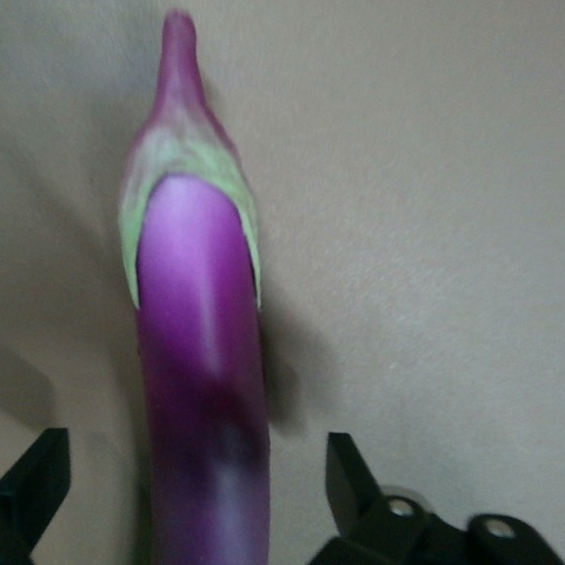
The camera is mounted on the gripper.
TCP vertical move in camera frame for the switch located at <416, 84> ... No switch in view.
pixel of the purple eggplant ... <200, 401>
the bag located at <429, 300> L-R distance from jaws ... Can't see any bag.
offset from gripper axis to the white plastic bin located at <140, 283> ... Not in frame.
